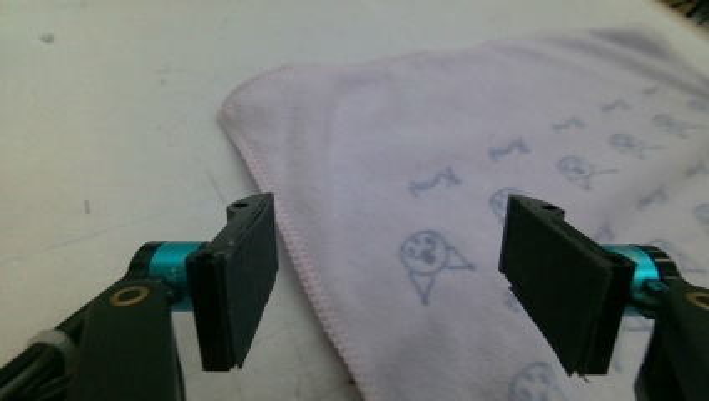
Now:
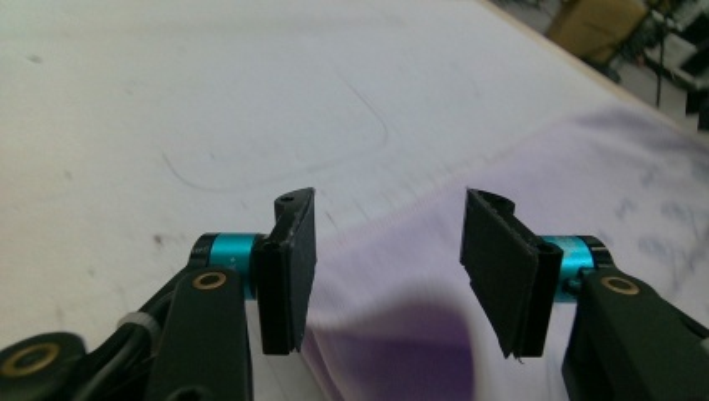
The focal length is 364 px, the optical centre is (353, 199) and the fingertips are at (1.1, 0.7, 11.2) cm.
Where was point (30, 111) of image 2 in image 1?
[40, 112]
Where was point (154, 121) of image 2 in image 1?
[194, 123]
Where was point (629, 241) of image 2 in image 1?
out of view
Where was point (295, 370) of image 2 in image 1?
out of view
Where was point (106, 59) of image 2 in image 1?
[133, 37]
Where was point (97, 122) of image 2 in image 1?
[123, 127]
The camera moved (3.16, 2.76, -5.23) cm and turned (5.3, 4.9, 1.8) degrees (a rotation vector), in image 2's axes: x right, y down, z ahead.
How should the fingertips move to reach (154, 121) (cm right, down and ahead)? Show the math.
Match in image 1: (194, 123)
Lens distortion: small
Corrected for the turn = (194, 123) rotated by (-5.3, -4.9, -1.8) degrees = (156, 161)
Disparity in y = 161 - 121 = 40 px
Pixels from centre = 161 - 199 = -38 px
Depth = (focal length · move down - pixels from centre · move ahead) / disparity = (364 · 2.76 - (-38) · (-5.23)) / 40 = (1004.64 - 198.74) / 40 = 805.9 / 40 = 20.1 cm
Right of the camera = (x - centre x) · depth / focal length = (154 - 353) · 20.1 / 364 = -11.0 cm
Down from the camera = (y - centre y) · depth / focal length = (121 - 199) · 20.1 / 364 = -4.3 cm
From the fingertips = (right, down, depth) - fingertips = (-11.0, -4.3, 20.1) - (1.1, 0.7, 11.2) = (-12.1, -5.0, 8.9) cm
Between the fingers? no
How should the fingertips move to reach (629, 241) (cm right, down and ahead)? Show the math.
Match in image 1: out of view, so can't triangulate
Estimated depth ≈ 24.6 cm
Right of the camera ≈ 18.9 cm
Down from the camera ≈ 2.9 cm
From the fingertips = (right, down, depth) - fingertips = (18.9, 2.9, 24.6) - (1.1, 0.7, 11.2) = (17.8, 2.2, 13.4) cm
Between the fingers? no
